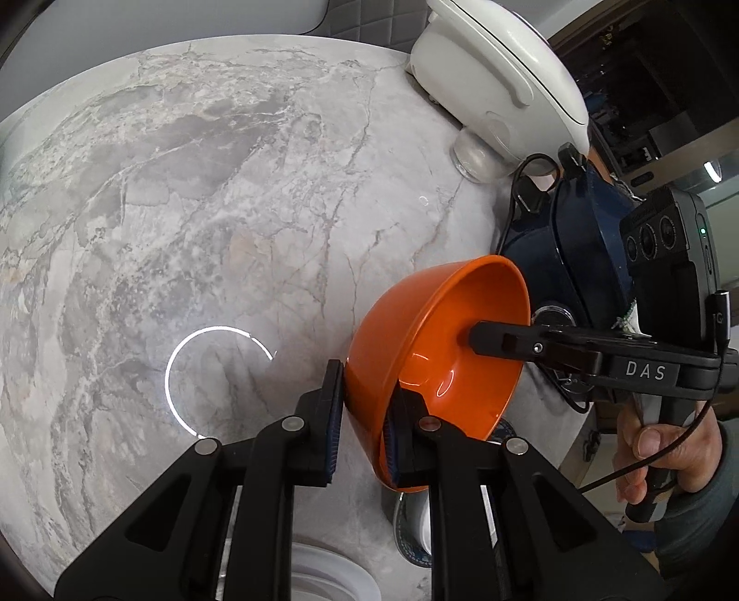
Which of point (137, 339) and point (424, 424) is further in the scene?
point (137, 339)

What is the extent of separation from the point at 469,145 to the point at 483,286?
29.4cm

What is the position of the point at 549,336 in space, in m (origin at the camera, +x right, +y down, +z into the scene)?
(0.091, 0.019, 0.115)

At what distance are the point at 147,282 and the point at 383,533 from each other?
28.3cm

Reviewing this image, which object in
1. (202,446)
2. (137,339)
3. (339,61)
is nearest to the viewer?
(202,446)

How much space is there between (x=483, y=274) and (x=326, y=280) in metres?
0.128

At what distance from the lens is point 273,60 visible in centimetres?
25.7

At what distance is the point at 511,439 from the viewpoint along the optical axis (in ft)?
0.215

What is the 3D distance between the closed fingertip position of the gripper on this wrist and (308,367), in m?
0.084

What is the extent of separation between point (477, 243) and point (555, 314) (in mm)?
125

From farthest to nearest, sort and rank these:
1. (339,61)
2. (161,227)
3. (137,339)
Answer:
(339,61), (161,227), (137,339)

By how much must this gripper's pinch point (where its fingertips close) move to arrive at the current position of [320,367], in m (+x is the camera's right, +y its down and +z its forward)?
(-0.029, 0.017, 0.077)

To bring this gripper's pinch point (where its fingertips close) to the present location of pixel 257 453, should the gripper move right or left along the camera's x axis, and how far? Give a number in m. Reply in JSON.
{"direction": "left", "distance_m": 0.027}

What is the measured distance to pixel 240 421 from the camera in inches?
6.81

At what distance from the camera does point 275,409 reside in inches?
7.31

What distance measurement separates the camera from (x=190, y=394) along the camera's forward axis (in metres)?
0.162

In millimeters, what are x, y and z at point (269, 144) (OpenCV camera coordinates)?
(-85, -143, 229)

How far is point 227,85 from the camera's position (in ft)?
0.729

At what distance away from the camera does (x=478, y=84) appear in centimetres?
27.2

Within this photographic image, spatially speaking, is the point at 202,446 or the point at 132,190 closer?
the point at 202,446

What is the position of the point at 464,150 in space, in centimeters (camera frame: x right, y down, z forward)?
(14.0, -19.9, 33.2)

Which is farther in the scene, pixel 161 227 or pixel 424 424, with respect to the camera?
pixel 161 227

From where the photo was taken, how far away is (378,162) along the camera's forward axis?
0.281 metres

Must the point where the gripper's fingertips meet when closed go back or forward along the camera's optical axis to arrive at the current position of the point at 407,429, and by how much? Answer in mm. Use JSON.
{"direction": "back", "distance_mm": 52}

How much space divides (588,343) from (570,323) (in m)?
0.207

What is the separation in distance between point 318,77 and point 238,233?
0.241 m

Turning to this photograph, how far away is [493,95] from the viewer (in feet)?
0.892
